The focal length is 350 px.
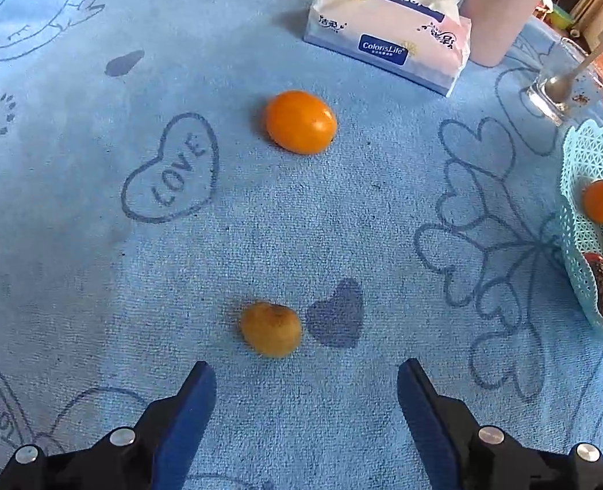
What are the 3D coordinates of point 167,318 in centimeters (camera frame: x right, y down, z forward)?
(-6.8, 3.6, 16.7)

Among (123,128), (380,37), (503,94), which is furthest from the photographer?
(503,94)

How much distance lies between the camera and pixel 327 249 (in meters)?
0.193

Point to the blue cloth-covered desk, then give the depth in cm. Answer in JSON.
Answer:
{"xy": [79, 252], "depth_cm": 17.4}

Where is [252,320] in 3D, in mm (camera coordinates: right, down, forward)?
(-22, 34, 156)

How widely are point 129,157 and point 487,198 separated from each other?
0.239 m

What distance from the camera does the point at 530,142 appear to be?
0.253 metres

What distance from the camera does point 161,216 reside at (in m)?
0.189

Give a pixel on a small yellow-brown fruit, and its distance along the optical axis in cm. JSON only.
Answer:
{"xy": [271, 329], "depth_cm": 15.3}

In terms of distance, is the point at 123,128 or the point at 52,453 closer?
the point at 52,453

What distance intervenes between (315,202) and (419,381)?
128 millimetres

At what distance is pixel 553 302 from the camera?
0.197m

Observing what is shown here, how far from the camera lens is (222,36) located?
0.254 meters

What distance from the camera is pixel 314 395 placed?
6.34 inches

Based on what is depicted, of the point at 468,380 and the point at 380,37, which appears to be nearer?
the point at 468,380

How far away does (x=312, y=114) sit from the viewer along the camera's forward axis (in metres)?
0.195

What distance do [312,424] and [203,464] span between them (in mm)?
58

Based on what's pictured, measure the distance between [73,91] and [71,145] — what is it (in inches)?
2.38

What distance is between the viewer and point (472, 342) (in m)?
0.181

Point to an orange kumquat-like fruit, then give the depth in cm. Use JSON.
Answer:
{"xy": [302, 120], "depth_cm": 19.5}
